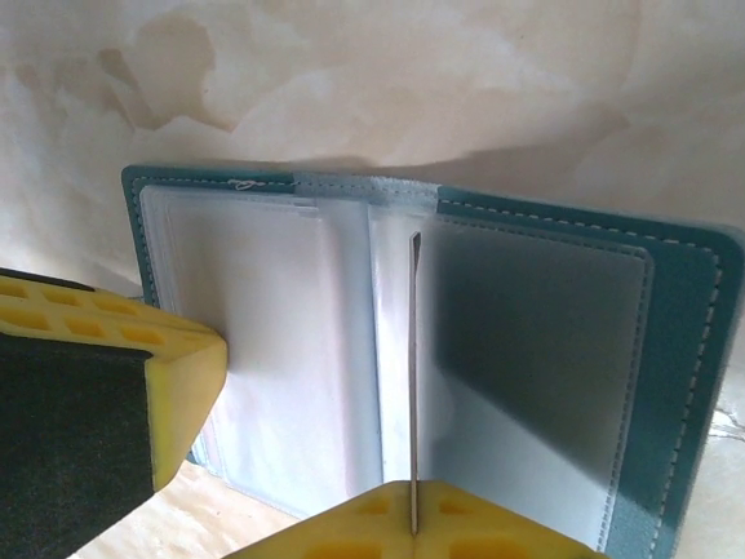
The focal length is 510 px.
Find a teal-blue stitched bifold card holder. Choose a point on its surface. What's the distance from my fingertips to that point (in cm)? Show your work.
Where the fingertips would meet: at (416, 507), depth ≈ 9.3 cm
Teal-blue stitched bifold card holder: at (575, 328), depth ≈ 10.7 cm
Forward = object depth − fingertip depth = 10.7 − 9.3 = 1.4 cm
Right of the fingertips ≈ 3.3 cm
Down from the fingertips ≈ -3.3 cm
Total distance = √(forward² + right² + down²) = √(1.4² + 3.3² + (-3.3)²) = 4.9 cm
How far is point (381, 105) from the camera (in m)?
0.113
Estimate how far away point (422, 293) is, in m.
0.118
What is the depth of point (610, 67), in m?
0.094
